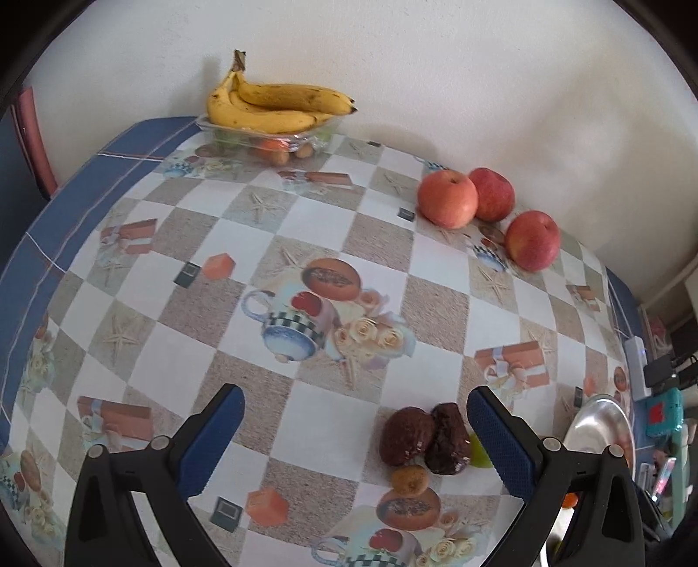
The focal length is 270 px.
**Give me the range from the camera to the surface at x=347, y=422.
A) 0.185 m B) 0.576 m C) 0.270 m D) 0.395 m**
A)

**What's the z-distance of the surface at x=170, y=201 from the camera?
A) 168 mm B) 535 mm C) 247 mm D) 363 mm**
C)

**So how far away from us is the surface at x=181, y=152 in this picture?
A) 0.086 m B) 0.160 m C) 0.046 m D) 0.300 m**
D)

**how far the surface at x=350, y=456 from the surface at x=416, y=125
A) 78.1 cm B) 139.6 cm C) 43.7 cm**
C)

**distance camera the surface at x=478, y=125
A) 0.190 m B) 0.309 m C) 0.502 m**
B)

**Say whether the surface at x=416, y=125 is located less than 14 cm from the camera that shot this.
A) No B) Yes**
A)

